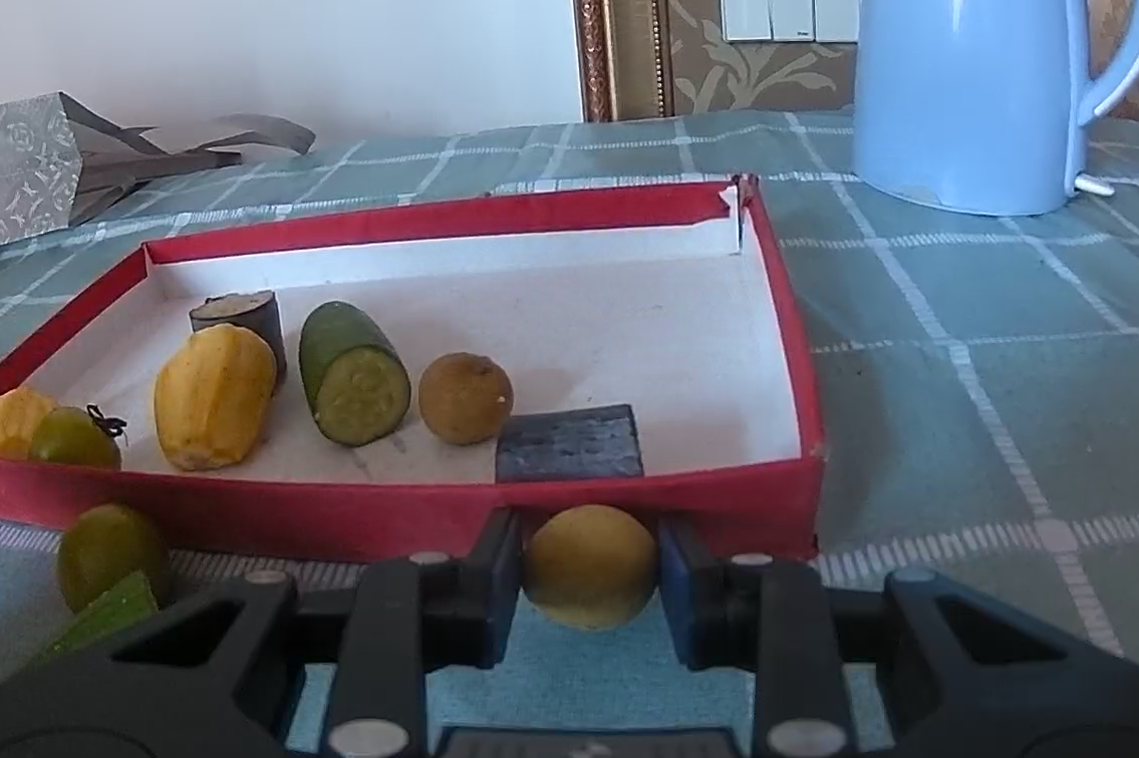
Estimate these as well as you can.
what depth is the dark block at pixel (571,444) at 18.1cm.
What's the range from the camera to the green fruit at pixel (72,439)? 20.6cm.
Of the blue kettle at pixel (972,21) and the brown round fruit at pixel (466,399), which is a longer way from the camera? The blue kettle.
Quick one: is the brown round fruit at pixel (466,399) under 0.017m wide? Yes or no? No.
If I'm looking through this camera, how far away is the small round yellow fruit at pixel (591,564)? 13.0cm.
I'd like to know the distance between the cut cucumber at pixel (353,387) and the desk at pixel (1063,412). 24.2cm.
